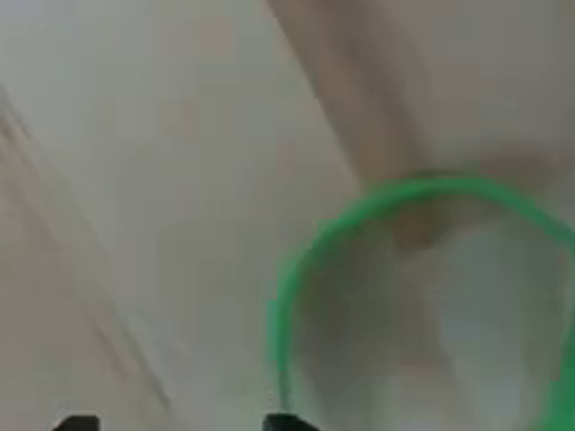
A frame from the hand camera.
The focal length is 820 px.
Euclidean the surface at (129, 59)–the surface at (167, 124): 0.4 inches
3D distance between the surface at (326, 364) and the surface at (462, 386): 0.8 inches
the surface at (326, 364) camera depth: 4.8 inches
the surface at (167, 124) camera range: 4.5 inches
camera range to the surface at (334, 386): 4.8 inches
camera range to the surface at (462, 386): 4.9 inches
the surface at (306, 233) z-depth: 4.7 inches
